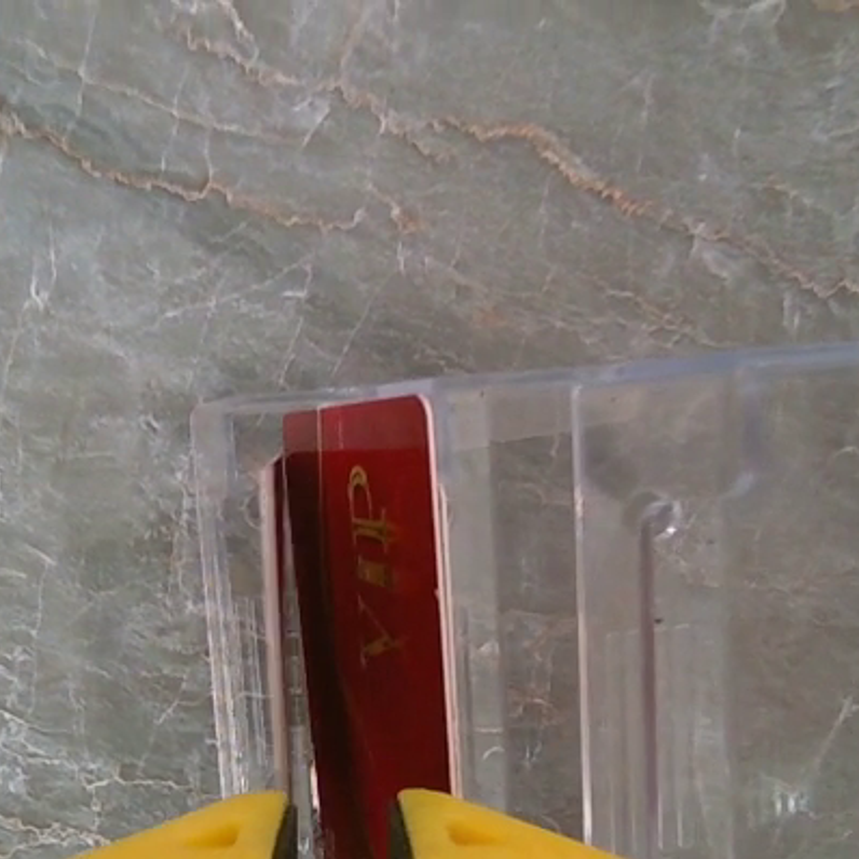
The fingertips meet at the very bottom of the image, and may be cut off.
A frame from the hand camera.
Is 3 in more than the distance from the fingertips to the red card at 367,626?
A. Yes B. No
A.
